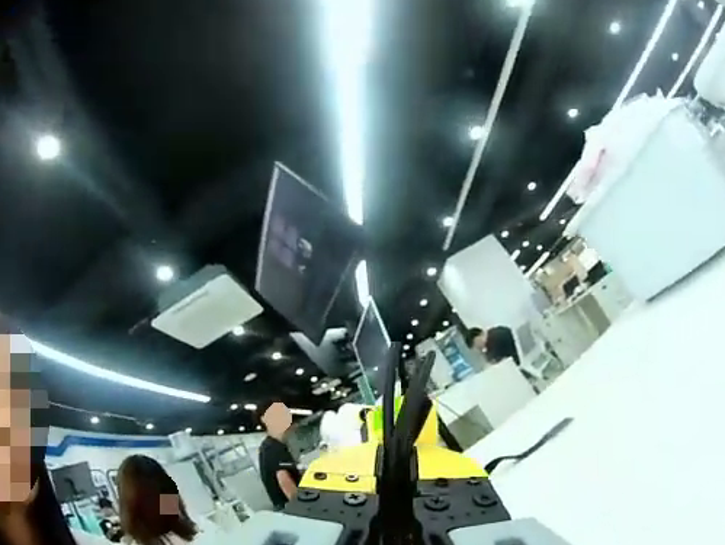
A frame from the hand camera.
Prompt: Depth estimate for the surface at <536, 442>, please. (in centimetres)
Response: 32.5 cm.

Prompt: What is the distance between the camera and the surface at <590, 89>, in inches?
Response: 114.7 in.

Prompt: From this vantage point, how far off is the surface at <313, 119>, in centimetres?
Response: 223.7 cm.

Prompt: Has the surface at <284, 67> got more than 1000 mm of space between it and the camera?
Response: Yes.

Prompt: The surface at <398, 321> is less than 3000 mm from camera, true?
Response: No.

